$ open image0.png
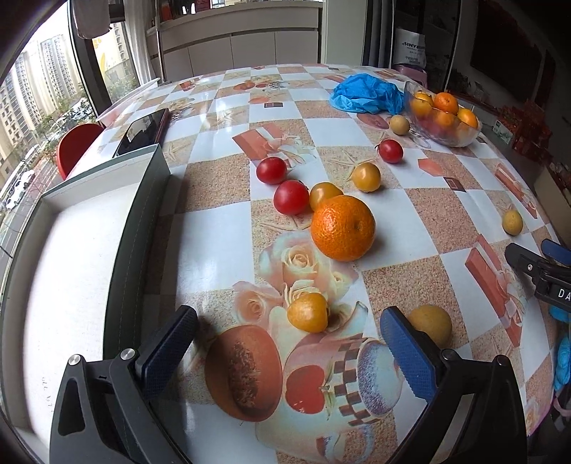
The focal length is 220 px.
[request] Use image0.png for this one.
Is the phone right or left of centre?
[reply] Left.
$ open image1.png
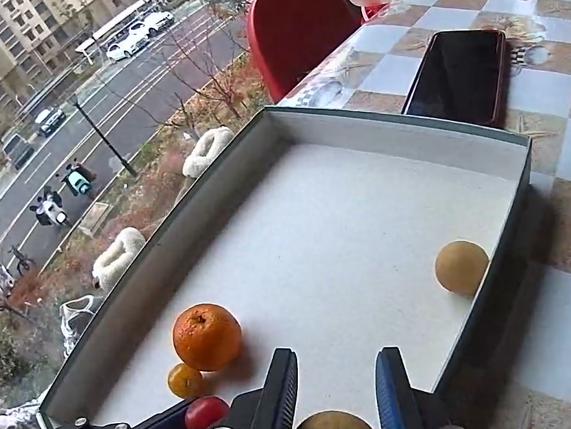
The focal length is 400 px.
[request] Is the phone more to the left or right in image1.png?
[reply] Right.
